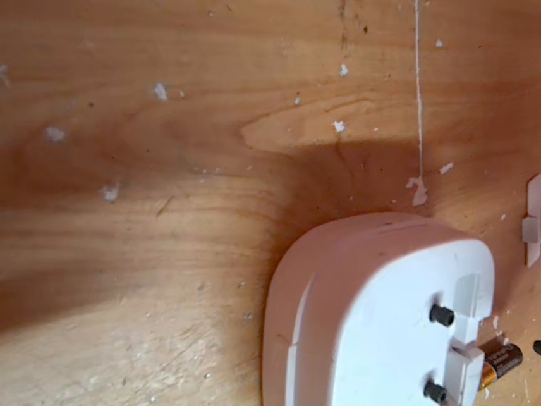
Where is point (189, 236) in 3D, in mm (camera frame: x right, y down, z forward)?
(-23, 10, 130)

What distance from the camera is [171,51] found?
0.387 feet

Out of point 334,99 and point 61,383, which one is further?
point 334,99

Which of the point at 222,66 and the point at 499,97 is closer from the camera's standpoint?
the point at 222,66

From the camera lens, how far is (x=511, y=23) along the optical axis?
201 millimetres

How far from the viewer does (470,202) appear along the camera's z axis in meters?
0.21

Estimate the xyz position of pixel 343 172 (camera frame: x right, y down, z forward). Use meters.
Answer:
(0.028, -0.011, 0.158)

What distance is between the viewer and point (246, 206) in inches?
5.44

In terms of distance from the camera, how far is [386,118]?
16.5 centimetres

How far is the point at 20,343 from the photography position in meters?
0.11

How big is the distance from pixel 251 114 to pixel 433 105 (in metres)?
0.09

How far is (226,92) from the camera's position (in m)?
0.13

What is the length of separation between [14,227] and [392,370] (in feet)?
0.38

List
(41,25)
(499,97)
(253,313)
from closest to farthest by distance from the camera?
1. (41,25)
2. (253,313)
3. (499,97)

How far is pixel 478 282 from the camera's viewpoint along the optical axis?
160mm

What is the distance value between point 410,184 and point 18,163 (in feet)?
0.46

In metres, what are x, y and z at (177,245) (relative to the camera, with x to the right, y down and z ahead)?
(-0.026, 0.012, 0.128)

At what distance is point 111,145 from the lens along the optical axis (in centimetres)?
11.4

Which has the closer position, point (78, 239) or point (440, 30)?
point (78, 239)

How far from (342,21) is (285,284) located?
8.6 cm

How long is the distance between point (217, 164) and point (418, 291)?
7.7 cm

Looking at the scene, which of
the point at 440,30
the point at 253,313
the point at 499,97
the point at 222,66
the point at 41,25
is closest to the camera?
the point at 41,25

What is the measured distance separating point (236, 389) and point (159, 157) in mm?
80
